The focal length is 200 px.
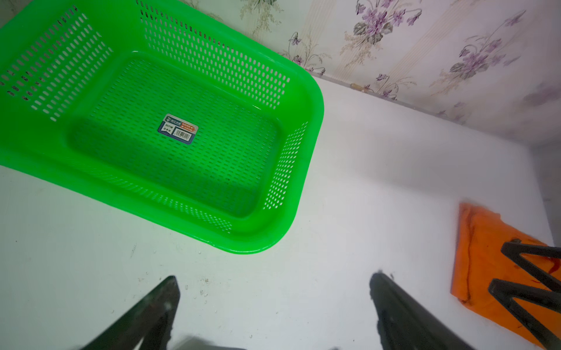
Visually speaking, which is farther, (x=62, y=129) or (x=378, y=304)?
(x=62, y=129)

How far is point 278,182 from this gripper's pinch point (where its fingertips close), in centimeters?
20.6

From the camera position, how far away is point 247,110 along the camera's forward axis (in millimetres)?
364

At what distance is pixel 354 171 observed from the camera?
39.4 cm

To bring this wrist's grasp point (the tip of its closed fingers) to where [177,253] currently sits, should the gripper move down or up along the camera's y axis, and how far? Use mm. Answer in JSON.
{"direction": "down", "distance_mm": 60}

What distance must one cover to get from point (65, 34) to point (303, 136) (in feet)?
1.097

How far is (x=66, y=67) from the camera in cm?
26.6

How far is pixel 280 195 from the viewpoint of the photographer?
10.70 inches

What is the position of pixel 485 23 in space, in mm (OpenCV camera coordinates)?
(354, -238, 334)

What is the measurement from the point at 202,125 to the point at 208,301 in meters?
0.255

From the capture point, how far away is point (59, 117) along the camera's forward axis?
276mm

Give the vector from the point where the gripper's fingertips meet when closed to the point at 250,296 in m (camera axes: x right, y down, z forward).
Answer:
(-0.039, 0.123, 0.198)

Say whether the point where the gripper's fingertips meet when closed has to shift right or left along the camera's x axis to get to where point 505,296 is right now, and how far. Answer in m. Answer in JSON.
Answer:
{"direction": "right", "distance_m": 0.209}

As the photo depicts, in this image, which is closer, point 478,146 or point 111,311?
point 111,311

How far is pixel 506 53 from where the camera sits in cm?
37.5

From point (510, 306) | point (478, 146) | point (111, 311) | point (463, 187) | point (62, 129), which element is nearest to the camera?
point (510, 306)

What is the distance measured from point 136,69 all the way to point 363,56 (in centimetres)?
42.7

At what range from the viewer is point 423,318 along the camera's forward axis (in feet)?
0.221

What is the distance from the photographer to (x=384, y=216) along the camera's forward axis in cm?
38.5

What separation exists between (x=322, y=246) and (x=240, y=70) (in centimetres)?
30.6

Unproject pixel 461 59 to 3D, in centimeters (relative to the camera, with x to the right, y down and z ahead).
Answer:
(37.0, -21.3, 39.3)

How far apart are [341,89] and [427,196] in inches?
11.28

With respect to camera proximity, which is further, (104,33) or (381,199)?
(381,199)

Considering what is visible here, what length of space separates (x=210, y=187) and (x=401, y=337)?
0.944ft

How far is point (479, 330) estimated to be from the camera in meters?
0.376

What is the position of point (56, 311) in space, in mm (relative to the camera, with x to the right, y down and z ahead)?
(-268, 159, 239)

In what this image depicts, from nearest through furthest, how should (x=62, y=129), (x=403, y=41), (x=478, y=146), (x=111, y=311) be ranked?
(x=111, y=311), (x=62, y=129), (x=403, y=41), (x=478, y=146)
